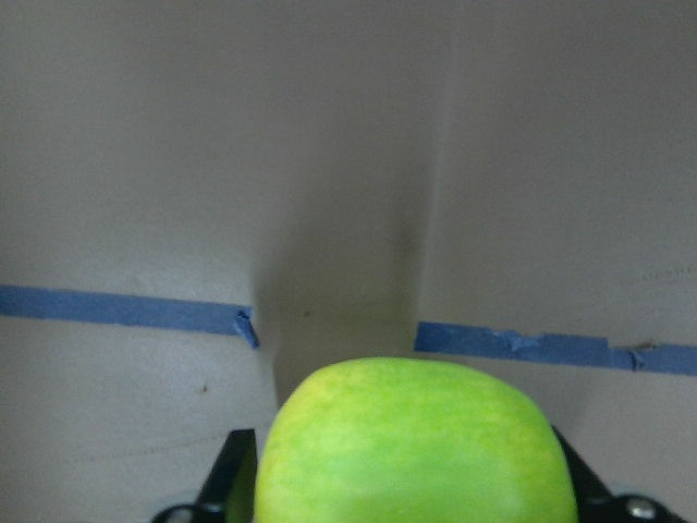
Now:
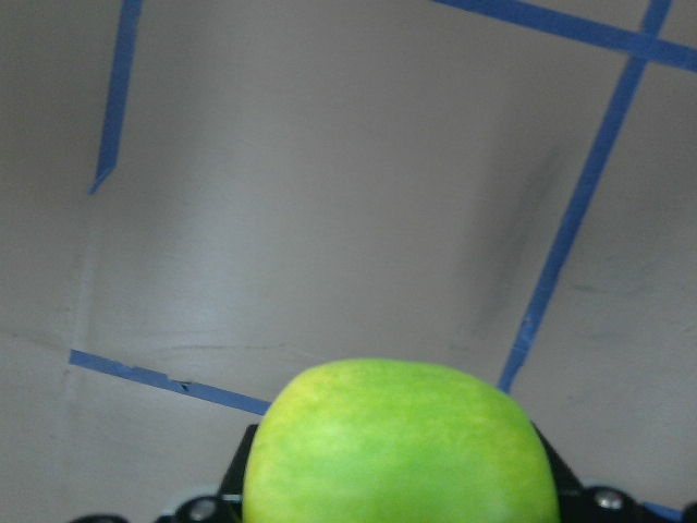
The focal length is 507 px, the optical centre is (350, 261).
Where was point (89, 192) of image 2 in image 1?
out of view
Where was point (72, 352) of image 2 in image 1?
[415, 329]
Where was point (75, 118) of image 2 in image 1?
out of view
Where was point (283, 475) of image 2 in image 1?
moved
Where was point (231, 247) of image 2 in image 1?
out of view
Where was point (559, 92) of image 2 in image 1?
out of view
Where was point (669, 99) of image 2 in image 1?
out of view
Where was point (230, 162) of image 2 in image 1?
out of view
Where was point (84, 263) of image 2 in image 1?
[441, 141]
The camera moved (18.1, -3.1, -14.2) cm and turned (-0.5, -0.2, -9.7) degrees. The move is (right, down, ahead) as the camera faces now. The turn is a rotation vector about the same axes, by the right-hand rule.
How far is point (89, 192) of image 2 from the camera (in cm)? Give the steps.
Match in image 1: out of view, so can't triangulate
Depth ≈ 27.4 cm
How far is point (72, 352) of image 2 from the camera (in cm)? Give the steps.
Match in image 1: (415, 329)
Lens distortion: small
With the camera's turn undone = (415, 329) rotated by (0.5, 0.2, 9.7) degrees = (405, 335)
Shift in x = 405 - 72 = 333 px
Pixels from centre = 405 - 350 = 55 px
Depth = (focal length × move right - pixels from centre × move ahead) / shift = (507 × 18.1 - 55 × (-14.2)) / 333 = (9176.7 - (-781)) / 333 = 9957.7 / 333 = 29.9 cm
